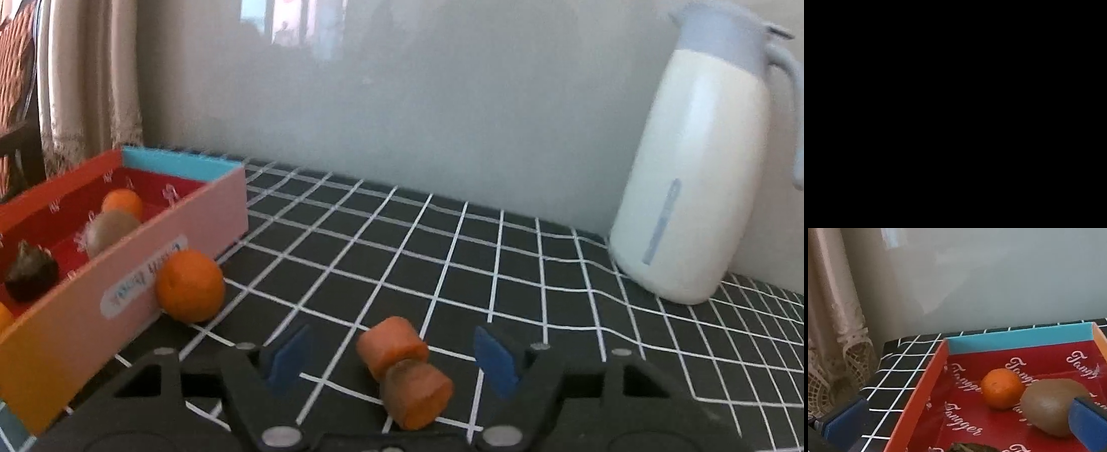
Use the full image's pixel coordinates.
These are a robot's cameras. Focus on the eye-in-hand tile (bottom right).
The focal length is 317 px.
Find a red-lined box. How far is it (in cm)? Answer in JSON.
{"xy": [923, 395], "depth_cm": 26.6}
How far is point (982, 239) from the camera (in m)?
0.512
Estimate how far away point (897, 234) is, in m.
0.542
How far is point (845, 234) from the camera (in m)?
0.563
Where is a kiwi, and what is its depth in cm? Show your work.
Position in the image: (1050, 405)
Endpoints: (1039, 429), (1064, 378)
Size in pixels = √((1064 - 1039)² + (429 - 378)²) = 57 px
True size ≈ 4.6 cm
Distance = focal length × true size / size in pixels = 317 × 4.6 / 57 = 25.6 cm
